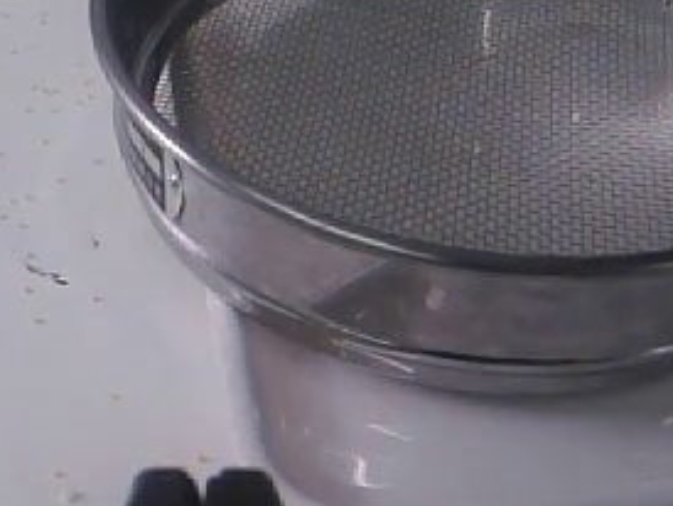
**Question:** how far away is point (x=431, y=126) from the camera in this shot
Answer in a sentence.
**Answer:** Looking through the camera, point (x=431, y=126) is about 34.7 cm away.

**Question:** Would you say the sieve @ (x=507, y=97) or the white tray @ (x=580, y=450) is farther from the camera? Answer in a sentence.
**Answer:** When the sieve @ (x=507, y=97) and the white tray @ (x=580, y=450) are compared by camera distance, the farther is the sieve.

**Question:** Please identify which of point (x=652, y=205) and point (x=374, y=246) is nearest the camera. Answer in a sentence.
**Answer:** Out of point (x=652, y=205) and point (x=374, y=246), closest to the camera is point (x=374, y=246).

**Question:** Point (x=539, y=94) — depth? Answer in a sentence.
**Answer:** By my estimate, point (x=539, y=94) is 35.9 cm from the camera.

